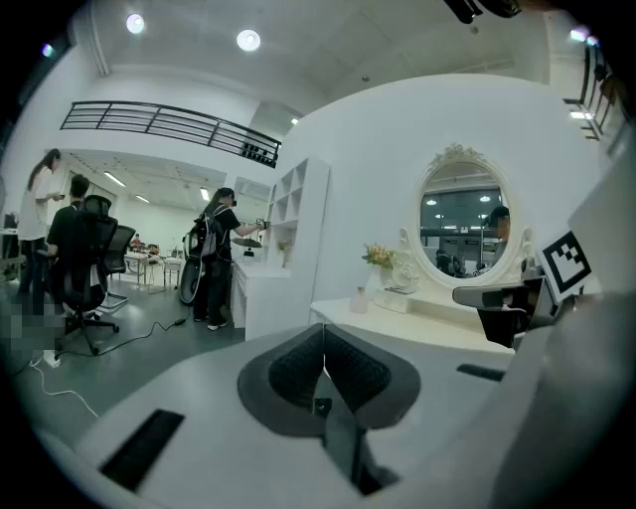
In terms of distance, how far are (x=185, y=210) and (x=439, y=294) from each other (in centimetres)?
534.1

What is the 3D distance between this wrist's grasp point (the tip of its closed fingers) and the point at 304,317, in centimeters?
132.4

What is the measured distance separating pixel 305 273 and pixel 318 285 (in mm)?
156

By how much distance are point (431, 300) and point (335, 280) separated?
729mm

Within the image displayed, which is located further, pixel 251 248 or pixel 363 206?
pixel 251 248

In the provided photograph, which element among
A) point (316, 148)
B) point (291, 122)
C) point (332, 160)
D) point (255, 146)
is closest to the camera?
point (332, 160)

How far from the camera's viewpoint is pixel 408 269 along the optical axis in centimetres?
67.4

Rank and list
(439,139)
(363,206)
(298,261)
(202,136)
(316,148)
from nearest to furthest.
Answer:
(439,139), (363,206), (298,261), (316,148), (202,136)

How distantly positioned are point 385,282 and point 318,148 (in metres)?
1.752

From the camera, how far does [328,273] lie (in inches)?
48.30

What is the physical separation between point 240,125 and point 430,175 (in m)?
3.991

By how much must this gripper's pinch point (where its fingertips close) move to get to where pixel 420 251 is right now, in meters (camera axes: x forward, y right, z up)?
(0.539, 0.483, 0.065)

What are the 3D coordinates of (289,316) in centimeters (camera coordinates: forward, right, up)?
(121.7, -25.7, -54.4)

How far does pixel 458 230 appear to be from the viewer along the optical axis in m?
0.548

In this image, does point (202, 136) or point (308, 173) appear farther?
point (202, 136)

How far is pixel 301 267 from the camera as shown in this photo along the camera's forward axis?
1.263 meters

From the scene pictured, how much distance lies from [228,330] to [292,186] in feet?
5.484

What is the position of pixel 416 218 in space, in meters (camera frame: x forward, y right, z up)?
(0.693, 0.507, 0.184)

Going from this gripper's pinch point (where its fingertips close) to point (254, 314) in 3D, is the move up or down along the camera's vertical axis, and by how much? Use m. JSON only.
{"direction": "down", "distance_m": 0.409}

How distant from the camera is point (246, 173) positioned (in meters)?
2.754

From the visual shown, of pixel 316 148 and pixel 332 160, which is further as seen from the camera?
pixel 316 148

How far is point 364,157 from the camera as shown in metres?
1.050

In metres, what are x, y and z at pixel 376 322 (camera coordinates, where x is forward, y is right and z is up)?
(0.502, 0.207, -0.254)

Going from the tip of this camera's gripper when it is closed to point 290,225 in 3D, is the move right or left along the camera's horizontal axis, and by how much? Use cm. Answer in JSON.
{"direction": "left", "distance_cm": 29.9}

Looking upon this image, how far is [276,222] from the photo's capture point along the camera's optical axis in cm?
170.5

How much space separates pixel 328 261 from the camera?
1.245 metres

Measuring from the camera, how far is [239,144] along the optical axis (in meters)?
2.693
